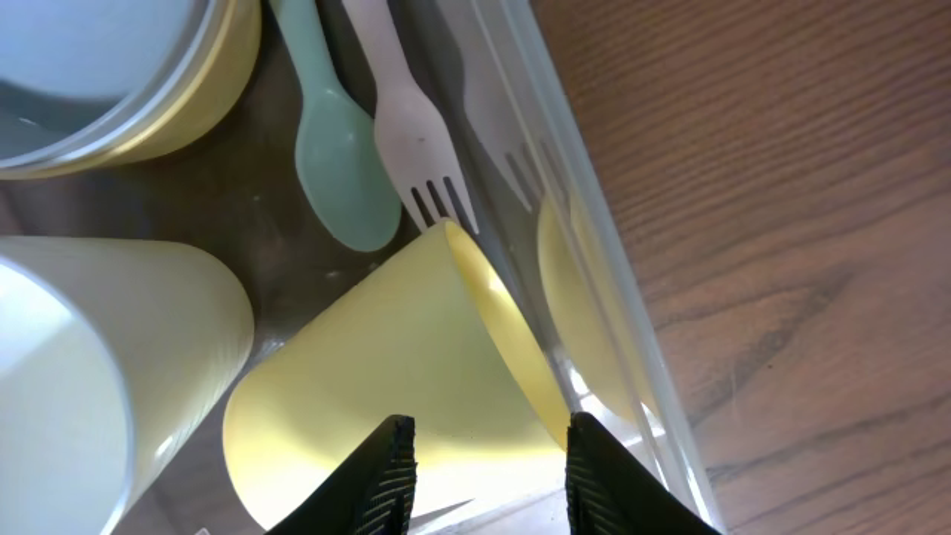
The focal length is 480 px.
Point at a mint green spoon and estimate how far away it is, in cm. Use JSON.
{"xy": [345, 180], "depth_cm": 16.7}
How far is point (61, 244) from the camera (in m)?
0.107
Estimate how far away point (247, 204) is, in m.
0.174
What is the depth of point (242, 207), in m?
0.174
